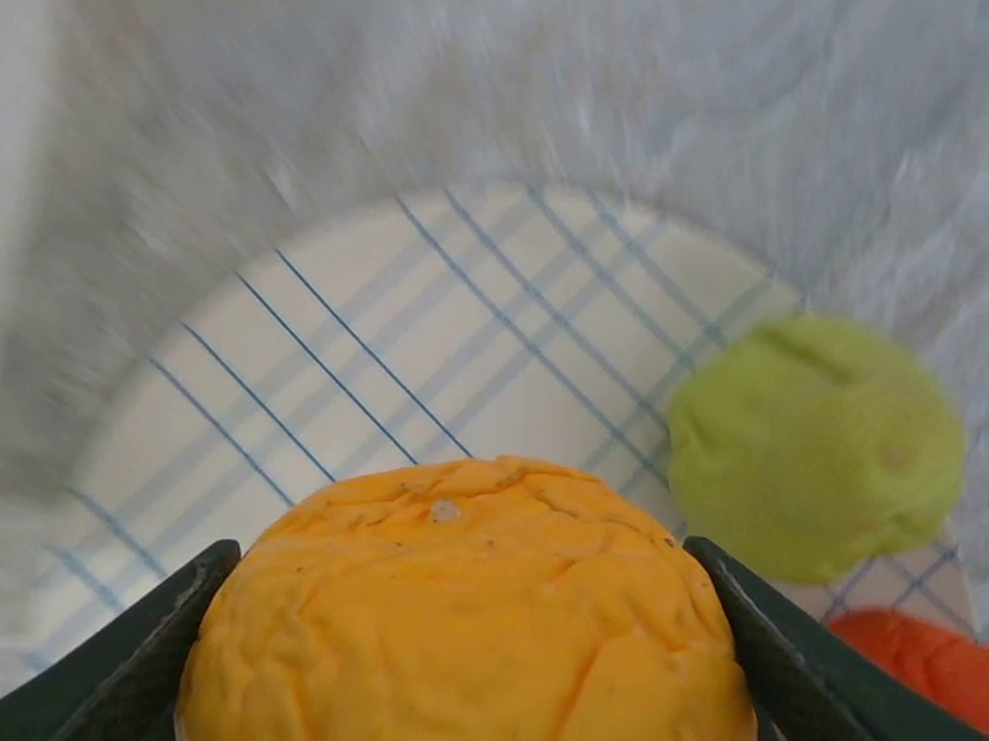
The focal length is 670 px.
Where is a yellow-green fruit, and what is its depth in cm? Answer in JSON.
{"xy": [818, 452], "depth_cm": 12.4}
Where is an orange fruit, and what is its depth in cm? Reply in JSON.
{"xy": [467, 622], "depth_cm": 6.8}
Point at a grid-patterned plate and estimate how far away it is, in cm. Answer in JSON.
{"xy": [375, 349], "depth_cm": 19.3}
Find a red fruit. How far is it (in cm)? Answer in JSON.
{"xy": [929, 664], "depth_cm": 14.7}
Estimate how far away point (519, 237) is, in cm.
20.2
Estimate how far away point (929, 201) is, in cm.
23.3
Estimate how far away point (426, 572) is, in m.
0.073
